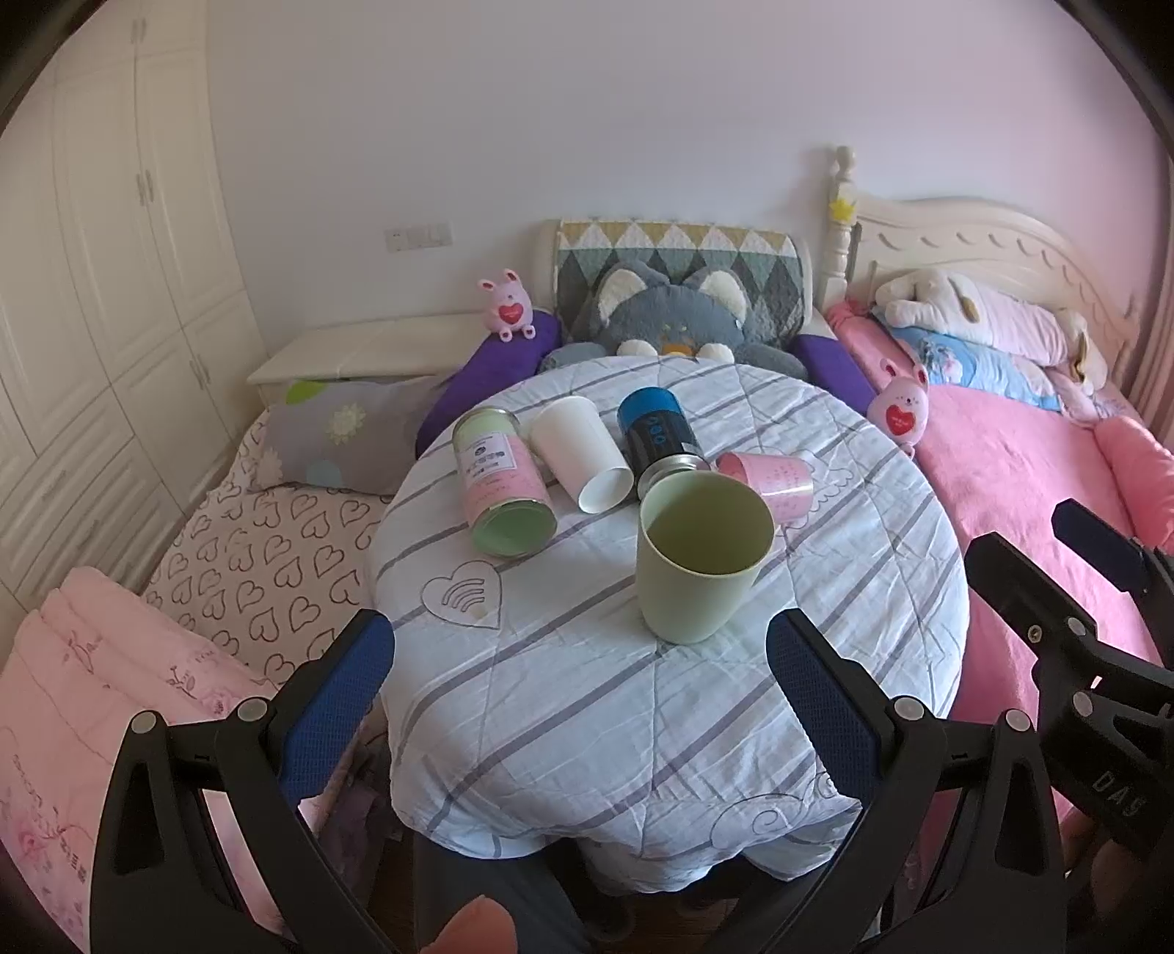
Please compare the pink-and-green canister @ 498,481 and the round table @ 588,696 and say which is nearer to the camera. the round table
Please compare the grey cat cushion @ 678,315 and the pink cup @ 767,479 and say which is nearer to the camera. the pink cup
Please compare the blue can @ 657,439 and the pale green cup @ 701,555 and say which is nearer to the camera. the pale green cup
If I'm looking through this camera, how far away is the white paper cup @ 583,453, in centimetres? 36.5 cm
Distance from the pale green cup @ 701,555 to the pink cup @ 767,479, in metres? 0.090 m
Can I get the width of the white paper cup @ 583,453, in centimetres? 5.8 cm
